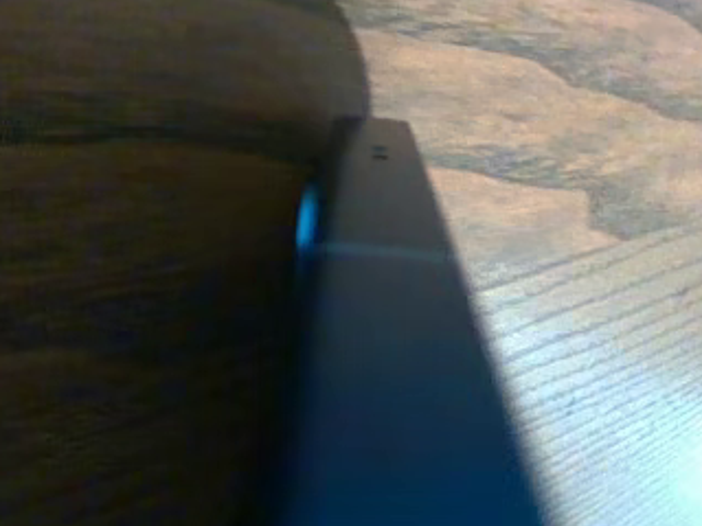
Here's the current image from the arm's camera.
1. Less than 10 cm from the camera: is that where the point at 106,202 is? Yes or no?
yes
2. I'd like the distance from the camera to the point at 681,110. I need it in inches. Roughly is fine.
5
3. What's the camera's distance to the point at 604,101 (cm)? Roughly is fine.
11
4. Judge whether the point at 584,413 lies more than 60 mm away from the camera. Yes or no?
yes
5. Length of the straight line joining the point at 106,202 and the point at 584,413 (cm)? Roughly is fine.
12
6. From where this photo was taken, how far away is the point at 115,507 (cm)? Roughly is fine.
8
